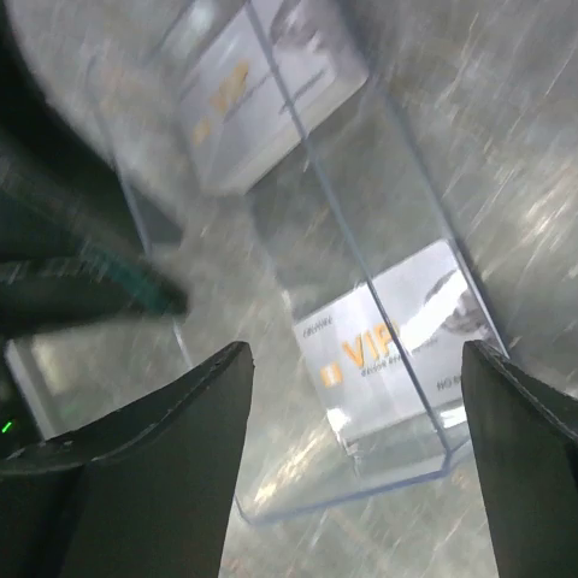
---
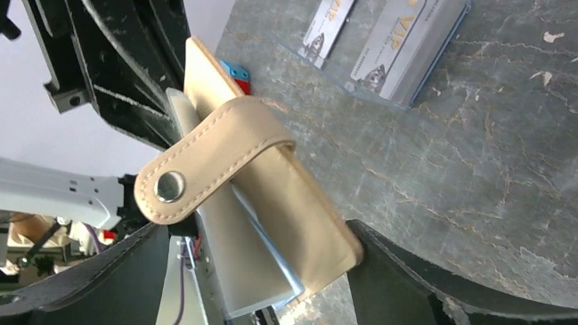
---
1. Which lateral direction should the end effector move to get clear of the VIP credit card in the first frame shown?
Left
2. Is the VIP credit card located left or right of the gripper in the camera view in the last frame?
Right
